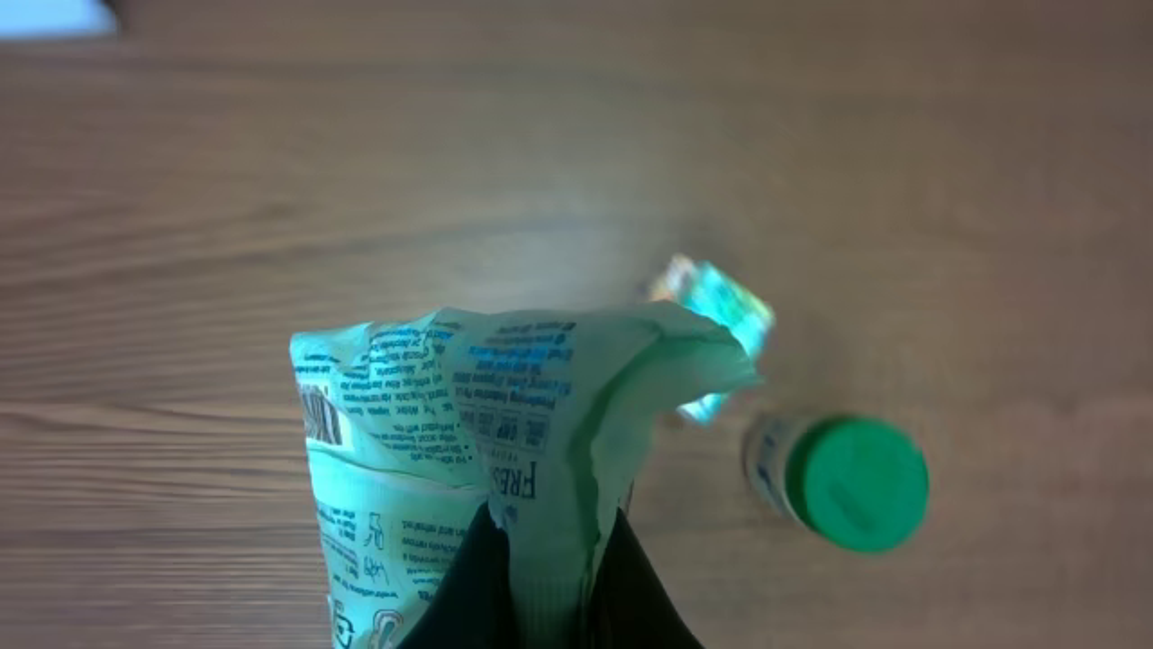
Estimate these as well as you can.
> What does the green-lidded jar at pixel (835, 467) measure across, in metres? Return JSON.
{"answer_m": 0.062}
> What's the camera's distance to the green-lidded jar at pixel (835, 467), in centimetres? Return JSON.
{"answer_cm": 28.7}
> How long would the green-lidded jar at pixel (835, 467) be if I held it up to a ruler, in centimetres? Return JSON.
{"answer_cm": 9.4}
